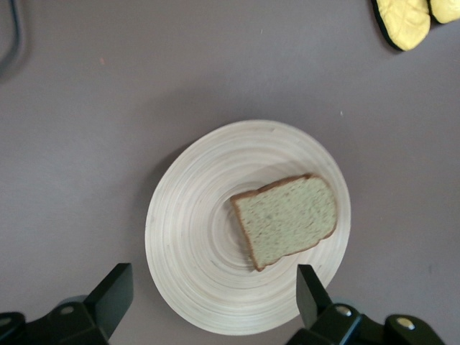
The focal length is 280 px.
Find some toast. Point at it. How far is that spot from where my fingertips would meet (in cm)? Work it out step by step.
Where the fingertips would meet: pixel (214, 280), depth ≈ 16.4 cm
Toast: pixel (287, 219), depth ≈ 39.9 cm
Forward = object depth - fingertip depth = 39.9 - 16.4 = 23.5 cm
Right of the fingertips ≈ 9.0 cm
Down from the fingertips ≈ 0.1 cm
Distance = √(forward² + right² + down²) = √(23.5² + 9.0² + 0.1²) = 25.2 cm
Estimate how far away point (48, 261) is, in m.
0.340
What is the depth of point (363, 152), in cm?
47.1
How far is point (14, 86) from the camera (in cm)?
31.2
